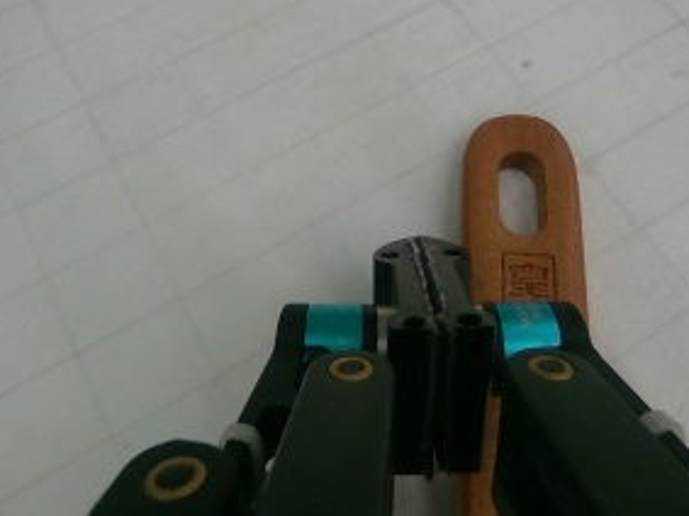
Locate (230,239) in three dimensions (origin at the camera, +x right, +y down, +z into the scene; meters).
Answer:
(-0.026, -0.004, 0.120)

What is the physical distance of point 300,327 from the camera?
0.075 m

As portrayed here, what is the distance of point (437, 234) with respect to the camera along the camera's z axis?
0.118 metres

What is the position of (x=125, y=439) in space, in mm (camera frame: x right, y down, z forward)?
(-44, 36, 106)

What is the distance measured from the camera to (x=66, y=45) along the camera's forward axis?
0.141m

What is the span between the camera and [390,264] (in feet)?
0.289

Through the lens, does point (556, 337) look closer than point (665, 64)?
Yes

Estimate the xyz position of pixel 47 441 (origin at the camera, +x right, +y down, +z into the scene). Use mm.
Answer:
(-59, 37, 107)

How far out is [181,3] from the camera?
0.144 metres

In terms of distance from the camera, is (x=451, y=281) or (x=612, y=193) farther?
(x=612, y=193)

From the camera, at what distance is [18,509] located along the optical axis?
0.338 feet

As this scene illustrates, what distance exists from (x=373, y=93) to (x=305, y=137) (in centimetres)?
2.1

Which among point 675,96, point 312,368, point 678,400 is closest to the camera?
point 312,368

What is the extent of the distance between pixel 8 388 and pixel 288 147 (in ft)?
0.260

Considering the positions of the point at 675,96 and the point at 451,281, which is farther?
the point at 675,96

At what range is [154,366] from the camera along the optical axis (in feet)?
0.364

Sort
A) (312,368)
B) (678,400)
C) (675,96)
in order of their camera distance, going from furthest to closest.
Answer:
(675,96) → (678,400) → (312,368)

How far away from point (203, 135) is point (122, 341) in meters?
0.052

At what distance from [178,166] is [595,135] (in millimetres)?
100

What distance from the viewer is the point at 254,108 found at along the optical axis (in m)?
0.132

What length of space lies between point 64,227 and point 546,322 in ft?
0.347

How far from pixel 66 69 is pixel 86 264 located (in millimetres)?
55

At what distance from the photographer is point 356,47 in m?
0.137
